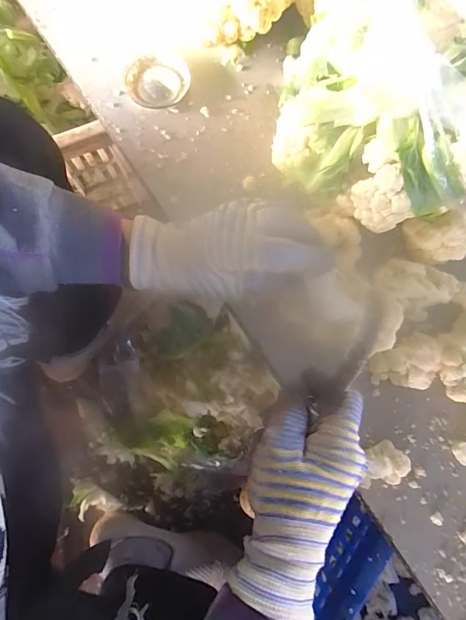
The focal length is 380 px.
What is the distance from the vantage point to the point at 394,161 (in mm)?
264

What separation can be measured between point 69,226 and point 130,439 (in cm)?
42.5

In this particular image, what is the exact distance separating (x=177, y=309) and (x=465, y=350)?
0.41 meters

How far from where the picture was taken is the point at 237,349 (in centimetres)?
60.4

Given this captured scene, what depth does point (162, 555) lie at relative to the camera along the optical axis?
1.682 ft

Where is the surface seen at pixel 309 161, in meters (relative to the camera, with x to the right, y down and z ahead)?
(0.060, -0.117, 0.296)

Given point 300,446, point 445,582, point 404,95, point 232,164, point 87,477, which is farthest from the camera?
point 87,477

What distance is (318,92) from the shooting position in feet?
0.93

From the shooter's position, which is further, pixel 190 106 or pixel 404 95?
pixel 190 106

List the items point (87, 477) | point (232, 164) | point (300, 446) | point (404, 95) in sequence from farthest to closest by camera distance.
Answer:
point (87, 477)
point (232, 164)
point (404, 95)
point (300, 446)

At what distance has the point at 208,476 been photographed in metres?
0.60

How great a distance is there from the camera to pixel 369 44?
274mm

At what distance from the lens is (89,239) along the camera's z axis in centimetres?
26.9

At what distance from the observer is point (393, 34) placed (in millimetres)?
265

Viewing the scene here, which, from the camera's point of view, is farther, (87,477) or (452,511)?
(87,477)

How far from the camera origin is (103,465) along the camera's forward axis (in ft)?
2.03

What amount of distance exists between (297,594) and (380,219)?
253 millimetres

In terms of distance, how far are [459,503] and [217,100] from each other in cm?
43.5

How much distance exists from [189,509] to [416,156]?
0.58m

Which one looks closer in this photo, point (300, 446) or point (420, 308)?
point (300, 446)

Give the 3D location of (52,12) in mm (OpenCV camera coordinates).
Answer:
(-203, -334, 422)

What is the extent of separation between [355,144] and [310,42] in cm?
9.6

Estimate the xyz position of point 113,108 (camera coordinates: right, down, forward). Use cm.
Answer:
(-12.5, -21.0, 39.3)
